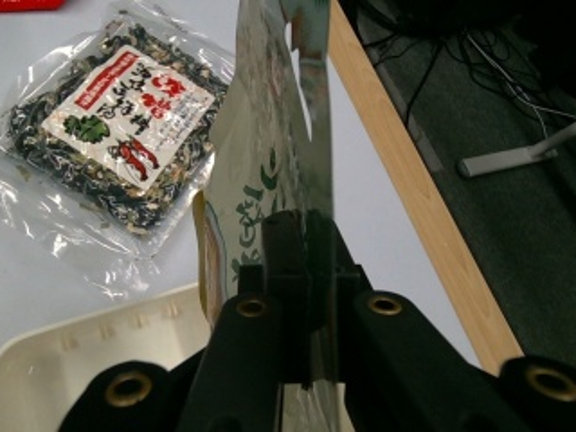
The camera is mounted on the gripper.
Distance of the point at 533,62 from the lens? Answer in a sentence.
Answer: From where the picture was taken, the point at 533,62 is about 1.868 meters away.
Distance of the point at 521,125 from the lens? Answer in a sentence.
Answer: From where the picture was taken, the point at 521,125 is about 1.672 meters away.
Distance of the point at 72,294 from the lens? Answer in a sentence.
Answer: From where the picture was taken, the point at 72,294 is about 0.283 meters away.
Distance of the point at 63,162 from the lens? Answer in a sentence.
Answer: From where the picture was taken, the point at 63,162 is about 0.300 meters away.
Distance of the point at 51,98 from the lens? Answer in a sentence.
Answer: From where the picture was taken, the point at 51,98 is about 0.311 meters away.
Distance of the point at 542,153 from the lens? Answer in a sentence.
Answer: From where the picture was taken, the point at 542,153 is about 1.565 meters away.
